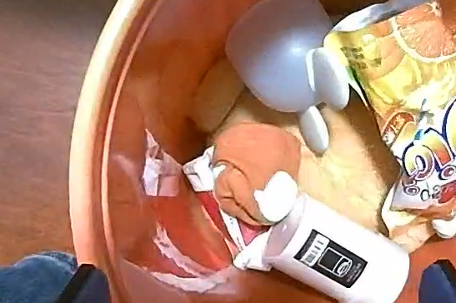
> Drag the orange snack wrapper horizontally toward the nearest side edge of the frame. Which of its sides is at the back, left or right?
left
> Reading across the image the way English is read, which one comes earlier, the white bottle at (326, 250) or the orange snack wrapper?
the white bottle
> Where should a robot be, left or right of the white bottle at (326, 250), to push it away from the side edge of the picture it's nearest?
right
